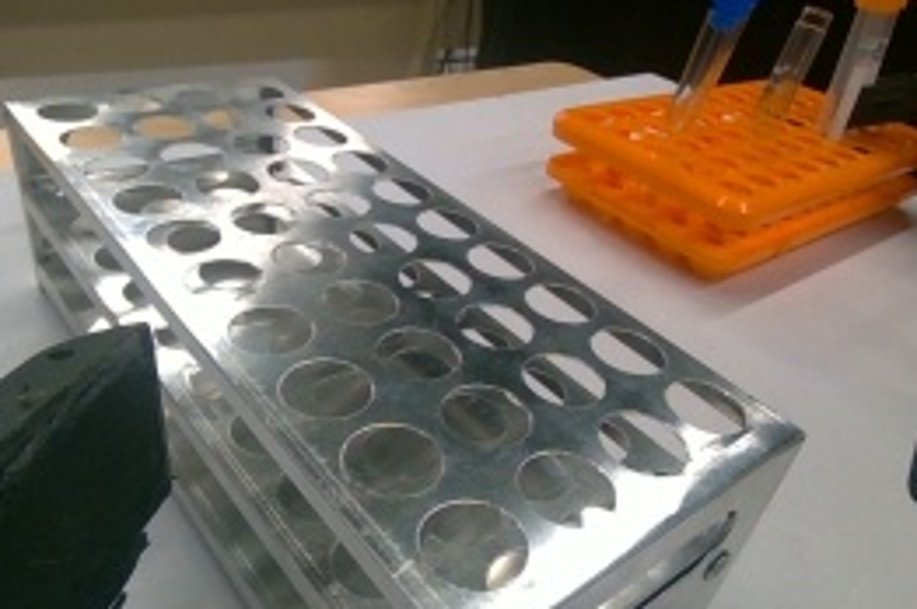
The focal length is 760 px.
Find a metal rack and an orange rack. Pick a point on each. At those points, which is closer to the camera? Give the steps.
Metal rack: at (477, 474), depth ≈ 14.1 cm
Orange rack: at (722, 190), depth ≈ 35.0 cm
Depths: 14.1 < 35.0
Answer: metal rack
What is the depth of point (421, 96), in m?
0.610
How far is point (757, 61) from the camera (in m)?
1.236
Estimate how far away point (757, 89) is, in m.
0.510
